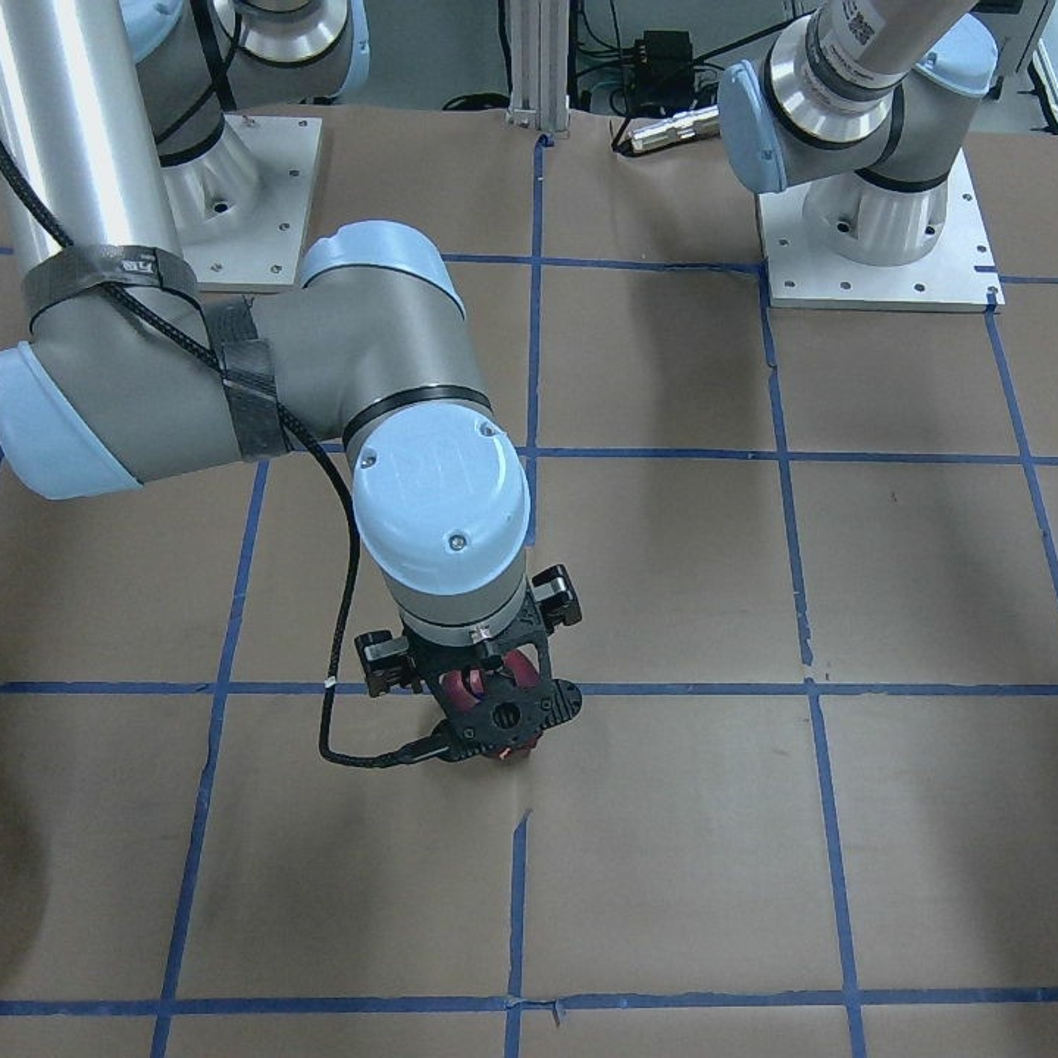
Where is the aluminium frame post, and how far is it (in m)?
(538, 83), 1.145 m
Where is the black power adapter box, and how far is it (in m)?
(657, 71), 2.239 m
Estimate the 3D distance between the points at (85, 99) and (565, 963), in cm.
62.0
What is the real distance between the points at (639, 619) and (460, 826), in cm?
23.1
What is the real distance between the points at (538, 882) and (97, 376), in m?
0.489
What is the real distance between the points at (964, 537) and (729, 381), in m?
0.273
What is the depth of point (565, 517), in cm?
93.8
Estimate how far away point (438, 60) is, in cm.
228.2
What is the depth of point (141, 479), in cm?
49.5
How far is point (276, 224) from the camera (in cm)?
108.5
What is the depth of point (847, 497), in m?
0.957
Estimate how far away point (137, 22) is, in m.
0.882
